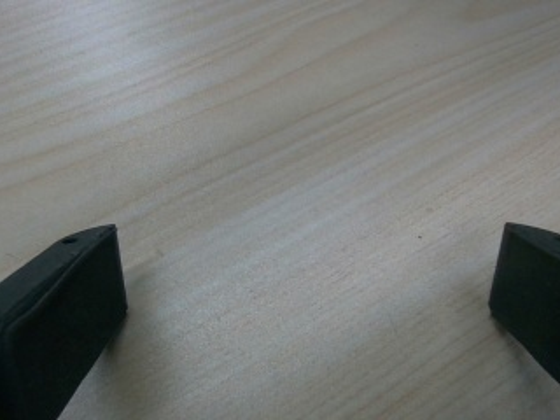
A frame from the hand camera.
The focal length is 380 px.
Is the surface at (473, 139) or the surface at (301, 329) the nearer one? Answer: The surface at (301, 329) is in front.
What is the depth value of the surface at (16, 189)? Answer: 5 inches or so.
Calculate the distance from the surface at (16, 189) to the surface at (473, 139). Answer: Roughly 7 inches in a straight line.
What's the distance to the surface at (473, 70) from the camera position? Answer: Somewhere near 6 inches.
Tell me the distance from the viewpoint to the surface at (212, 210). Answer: 5 inches or so.
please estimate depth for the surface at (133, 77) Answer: Depth: 6 inches.
